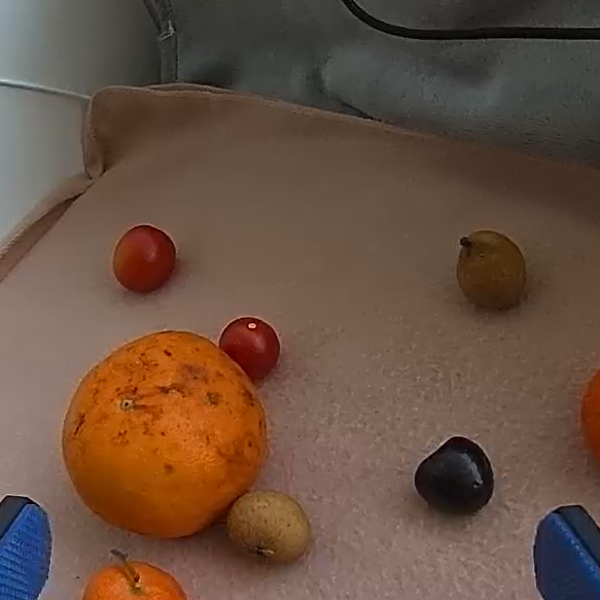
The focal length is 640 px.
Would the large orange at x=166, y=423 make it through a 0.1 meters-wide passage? Yes.
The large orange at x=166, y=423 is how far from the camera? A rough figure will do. Approx. 20 centimeters.
